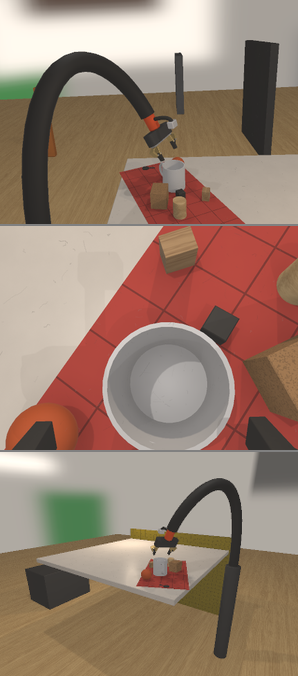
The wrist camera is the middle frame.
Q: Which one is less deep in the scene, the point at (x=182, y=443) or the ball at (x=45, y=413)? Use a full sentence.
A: Of the point at (x=182, y=443) and the ball at (x=45, y=413), the shallower in depth is the point at (x=182, y=443).
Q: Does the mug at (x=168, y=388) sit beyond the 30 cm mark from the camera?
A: nope
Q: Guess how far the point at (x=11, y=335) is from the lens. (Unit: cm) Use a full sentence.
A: The point at (x=11, y=335) appears at a camera distance of 25 cm.
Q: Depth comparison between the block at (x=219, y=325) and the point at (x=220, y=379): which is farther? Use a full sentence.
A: Between the block at (x=219, y=325) and the point at (x=220, y=379), the one lying at greater depth is the block at (x=219, y=325).
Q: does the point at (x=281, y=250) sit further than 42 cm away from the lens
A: nope
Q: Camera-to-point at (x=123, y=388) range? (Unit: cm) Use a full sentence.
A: The range from the camera to the point at (x=123, y=388) is 19 cm.
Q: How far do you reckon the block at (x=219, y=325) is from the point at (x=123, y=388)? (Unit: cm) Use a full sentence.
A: The Euclidean distance from the block at (x=219, y=325) to the point at (x=123, y=388) measures 10 cm.
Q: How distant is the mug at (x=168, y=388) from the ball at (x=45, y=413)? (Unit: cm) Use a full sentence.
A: Between the ball at (x=45, y=413) and the mug at (x=168, y=388), the distance is 11 cm.
